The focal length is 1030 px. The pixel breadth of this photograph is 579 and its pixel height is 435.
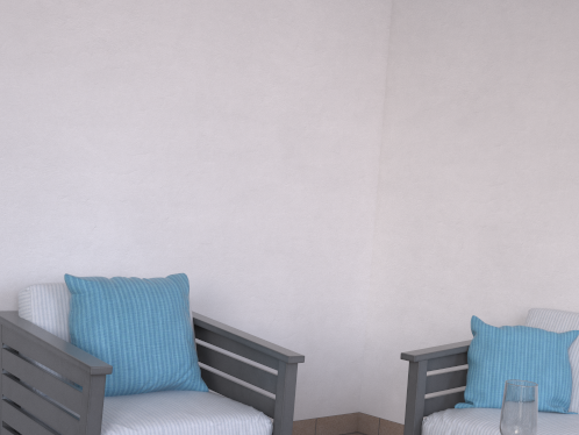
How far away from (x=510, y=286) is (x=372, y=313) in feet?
2.79

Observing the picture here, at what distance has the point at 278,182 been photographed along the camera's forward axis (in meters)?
4.69

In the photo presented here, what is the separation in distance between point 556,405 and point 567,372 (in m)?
0.13

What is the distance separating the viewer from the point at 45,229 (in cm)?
396

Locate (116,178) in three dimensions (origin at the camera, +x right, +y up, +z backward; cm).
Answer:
(-68, 16, -414)

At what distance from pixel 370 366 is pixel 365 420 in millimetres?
260

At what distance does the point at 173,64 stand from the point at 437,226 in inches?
57.5

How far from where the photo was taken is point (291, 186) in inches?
187

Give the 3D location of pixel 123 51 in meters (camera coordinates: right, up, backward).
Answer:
(-0.65, 0.66, -4.11)

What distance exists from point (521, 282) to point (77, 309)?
1.91 m

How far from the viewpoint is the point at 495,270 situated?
4.56 metres

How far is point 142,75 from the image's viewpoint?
417cm

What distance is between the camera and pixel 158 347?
146 inches

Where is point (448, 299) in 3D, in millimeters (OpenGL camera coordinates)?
(733, -378, -4757)

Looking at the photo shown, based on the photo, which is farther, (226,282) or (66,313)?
(226,282)

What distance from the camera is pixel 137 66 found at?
13.6 feet

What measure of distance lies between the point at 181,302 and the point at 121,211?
0.54 meters

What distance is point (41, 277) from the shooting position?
13.0 feet

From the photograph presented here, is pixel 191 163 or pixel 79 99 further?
pixel 191 163

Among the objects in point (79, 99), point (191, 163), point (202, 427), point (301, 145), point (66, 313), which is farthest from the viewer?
point (301, 145)

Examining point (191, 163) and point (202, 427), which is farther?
point (191, 163)

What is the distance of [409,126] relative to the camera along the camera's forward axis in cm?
498

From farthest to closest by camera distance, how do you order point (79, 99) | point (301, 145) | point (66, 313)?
point (301, 145) → point (79, 99) → point (66, 313)
